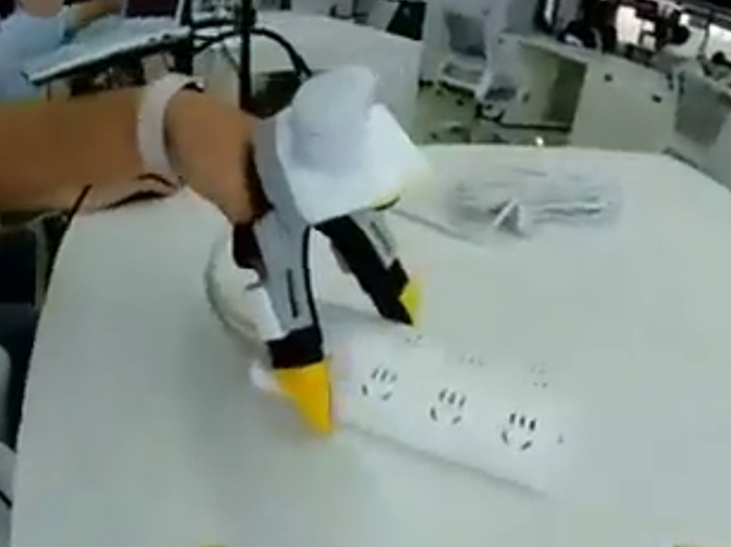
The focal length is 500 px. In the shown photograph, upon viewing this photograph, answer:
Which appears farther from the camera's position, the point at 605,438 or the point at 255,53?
the point at 255,53

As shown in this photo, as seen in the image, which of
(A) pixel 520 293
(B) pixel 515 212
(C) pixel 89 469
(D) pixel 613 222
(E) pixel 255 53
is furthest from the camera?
(E) pixel 255 53

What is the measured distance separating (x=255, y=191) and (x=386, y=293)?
0.130 m

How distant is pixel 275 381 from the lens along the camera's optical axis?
32.5 centimetres

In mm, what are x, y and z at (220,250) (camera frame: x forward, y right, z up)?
(491, -146, 25)

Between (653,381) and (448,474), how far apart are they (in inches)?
7.95

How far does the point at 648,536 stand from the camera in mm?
234

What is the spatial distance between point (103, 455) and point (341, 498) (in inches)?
6.23

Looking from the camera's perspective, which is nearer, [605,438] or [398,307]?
[605,438]

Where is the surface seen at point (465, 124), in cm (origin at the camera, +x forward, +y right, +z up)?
(326.7, 64.3, 102.2)

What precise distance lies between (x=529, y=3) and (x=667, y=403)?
4118 millimetres

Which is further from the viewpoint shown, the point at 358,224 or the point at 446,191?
the point at 446,191

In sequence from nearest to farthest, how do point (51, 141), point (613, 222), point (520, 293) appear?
point (51, 141)
point (520, 293)
point (613, 222)

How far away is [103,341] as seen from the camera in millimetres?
370

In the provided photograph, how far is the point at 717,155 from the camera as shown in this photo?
1.035 meters

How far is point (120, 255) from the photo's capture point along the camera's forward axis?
48.4 centimetres

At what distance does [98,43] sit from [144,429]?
0.658 metres

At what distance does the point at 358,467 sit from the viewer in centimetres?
28.3

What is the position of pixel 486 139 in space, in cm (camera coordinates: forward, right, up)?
(321.3, 77.8, 91.4)

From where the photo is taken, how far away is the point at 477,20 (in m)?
3.036

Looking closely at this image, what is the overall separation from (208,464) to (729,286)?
59.3 centimetres

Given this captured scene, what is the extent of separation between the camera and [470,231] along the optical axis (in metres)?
0.552

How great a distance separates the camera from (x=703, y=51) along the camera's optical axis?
3650 mm
